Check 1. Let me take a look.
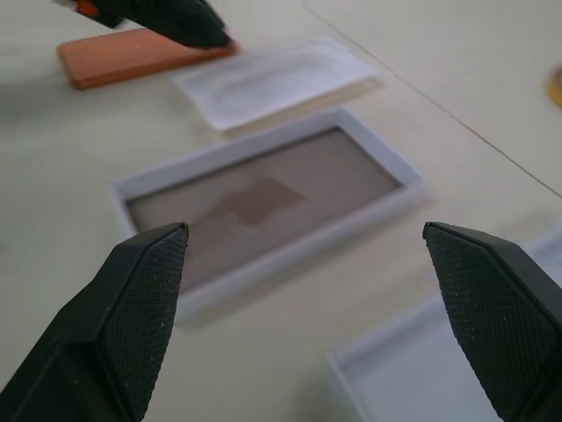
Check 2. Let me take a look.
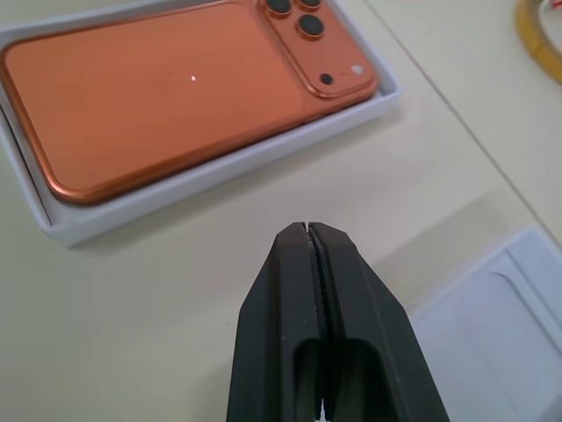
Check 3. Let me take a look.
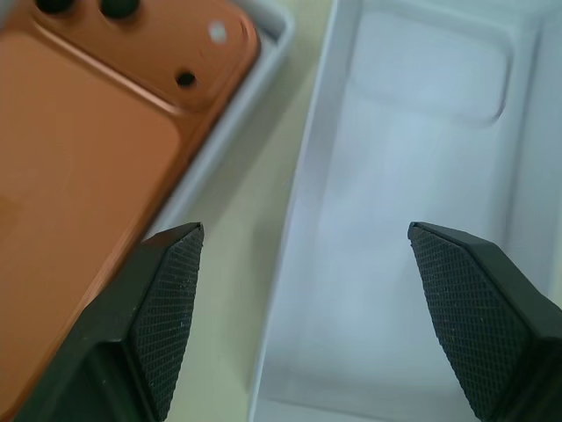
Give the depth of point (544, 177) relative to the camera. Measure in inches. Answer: 6
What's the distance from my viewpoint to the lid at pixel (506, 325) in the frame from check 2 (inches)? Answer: 7
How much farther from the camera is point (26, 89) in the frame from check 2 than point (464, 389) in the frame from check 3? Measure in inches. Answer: 3
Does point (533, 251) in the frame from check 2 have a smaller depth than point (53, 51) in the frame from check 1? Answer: yes
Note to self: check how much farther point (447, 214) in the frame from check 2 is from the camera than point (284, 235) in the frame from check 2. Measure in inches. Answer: 4
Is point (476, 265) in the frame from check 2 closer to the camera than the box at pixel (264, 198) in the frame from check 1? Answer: yes
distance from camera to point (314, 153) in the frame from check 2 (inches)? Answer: 8
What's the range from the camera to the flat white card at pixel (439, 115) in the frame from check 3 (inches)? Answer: 6
